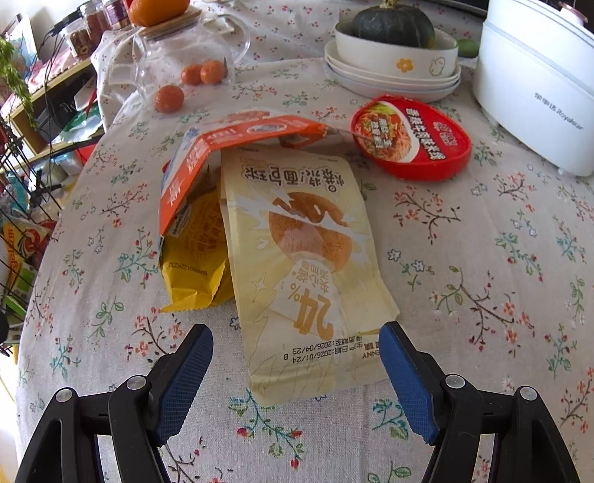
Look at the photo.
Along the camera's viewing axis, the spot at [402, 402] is 0.079 m out.
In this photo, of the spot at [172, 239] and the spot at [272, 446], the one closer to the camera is the spot at [272, 446].
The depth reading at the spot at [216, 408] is 0.127 m.
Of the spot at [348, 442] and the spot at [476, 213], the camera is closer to the spot at [348, 442].
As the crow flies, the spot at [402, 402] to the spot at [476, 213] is 0.164 m.
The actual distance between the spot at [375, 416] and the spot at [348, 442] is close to 0.021 m.
